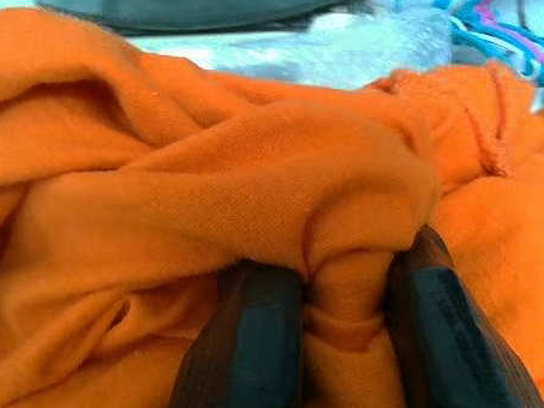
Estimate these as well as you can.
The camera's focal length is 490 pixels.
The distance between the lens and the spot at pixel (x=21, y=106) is 0.09m.
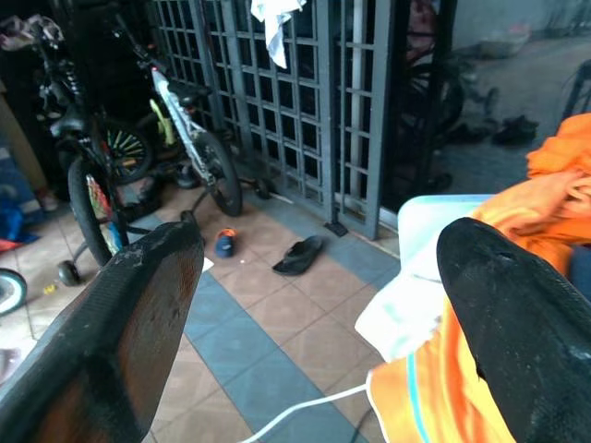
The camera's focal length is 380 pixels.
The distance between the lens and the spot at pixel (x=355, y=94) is 1.19m.
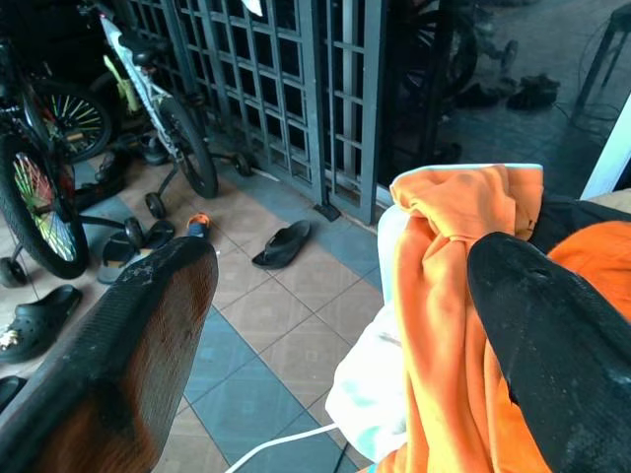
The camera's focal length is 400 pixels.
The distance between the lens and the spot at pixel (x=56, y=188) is 1.16m.
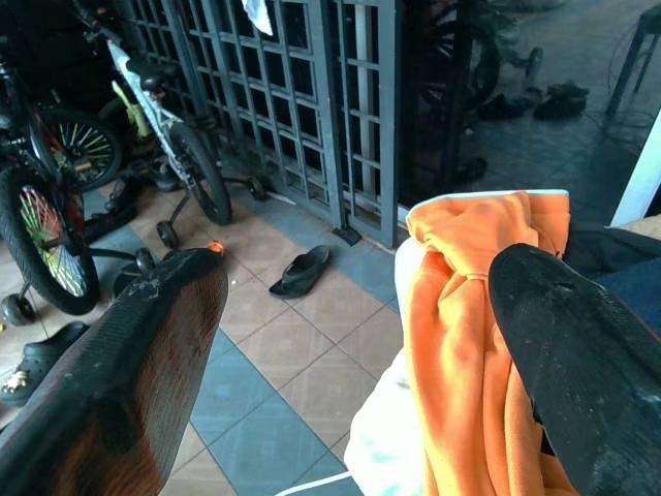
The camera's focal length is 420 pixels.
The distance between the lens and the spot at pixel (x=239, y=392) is 0.98m.
